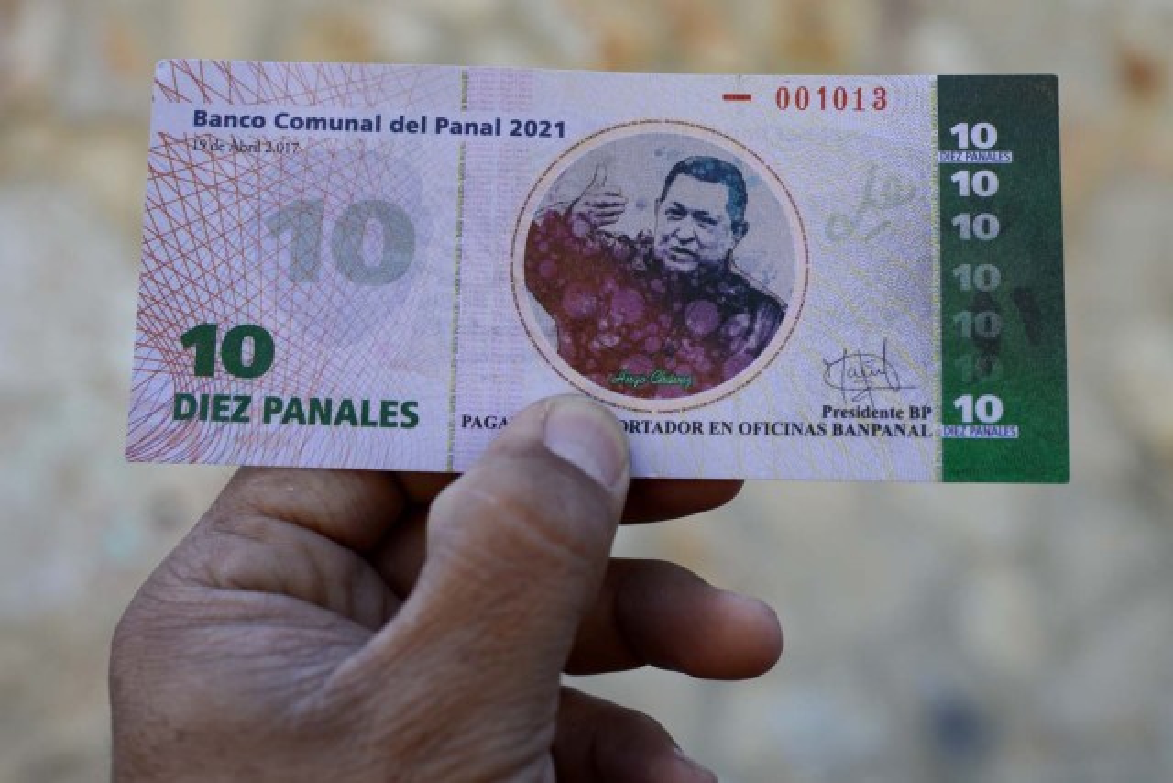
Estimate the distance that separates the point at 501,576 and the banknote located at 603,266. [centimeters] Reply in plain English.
Best guess: 6.4 cm.
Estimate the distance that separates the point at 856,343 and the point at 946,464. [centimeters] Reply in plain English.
Best guess: 2.4 cm.
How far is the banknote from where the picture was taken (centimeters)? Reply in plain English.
25.2 cm, roughly.
